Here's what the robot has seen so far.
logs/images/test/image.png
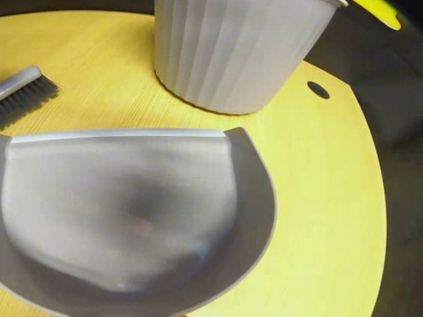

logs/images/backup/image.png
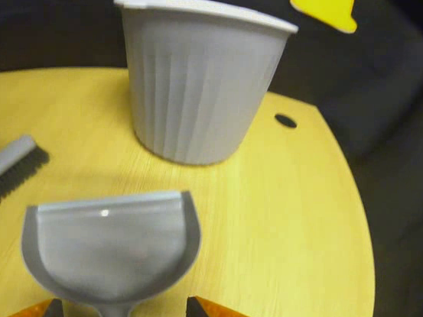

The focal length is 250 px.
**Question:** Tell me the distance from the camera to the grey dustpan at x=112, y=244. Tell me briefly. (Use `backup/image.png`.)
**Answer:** Around 23 cm.

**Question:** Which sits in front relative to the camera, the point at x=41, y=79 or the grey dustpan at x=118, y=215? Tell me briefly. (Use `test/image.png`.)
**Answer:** The grey dustpan at x=118, y=215, I think.

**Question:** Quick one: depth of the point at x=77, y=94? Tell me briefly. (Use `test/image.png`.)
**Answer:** Depth: 28 cm.

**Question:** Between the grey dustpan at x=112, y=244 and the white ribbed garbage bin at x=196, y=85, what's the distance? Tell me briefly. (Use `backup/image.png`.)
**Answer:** It comes to 21 cm.

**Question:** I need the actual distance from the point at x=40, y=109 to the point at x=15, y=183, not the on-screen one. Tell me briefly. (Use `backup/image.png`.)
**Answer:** Best guess: 22 cm.

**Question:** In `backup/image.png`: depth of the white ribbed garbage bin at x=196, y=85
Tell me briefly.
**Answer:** Roughly 24 cm.

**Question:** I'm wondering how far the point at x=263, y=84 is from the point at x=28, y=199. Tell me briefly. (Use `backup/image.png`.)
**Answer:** They're about 33 cm apart.

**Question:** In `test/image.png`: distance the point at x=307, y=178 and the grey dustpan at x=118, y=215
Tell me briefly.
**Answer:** I'd say 24 cm.

